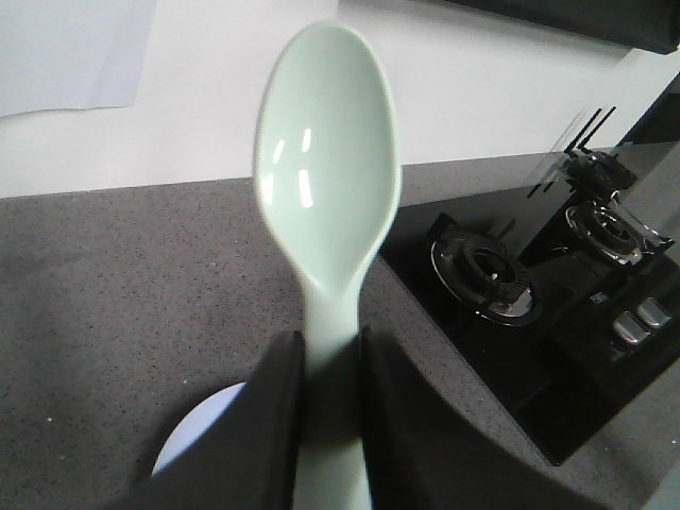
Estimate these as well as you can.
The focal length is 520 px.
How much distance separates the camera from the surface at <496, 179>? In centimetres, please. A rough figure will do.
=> 106 cm
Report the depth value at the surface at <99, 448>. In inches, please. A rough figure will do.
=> 16 in
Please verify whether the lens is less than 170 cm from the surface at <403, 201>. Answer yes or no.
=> yes
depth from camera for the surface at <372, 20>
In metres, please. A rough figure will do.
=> 0.66 m
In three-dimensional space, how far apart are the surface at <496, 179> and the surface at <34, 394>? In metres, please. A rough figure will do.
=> 0.89 m
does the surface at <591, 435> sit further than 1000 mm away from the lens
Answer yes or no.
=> no
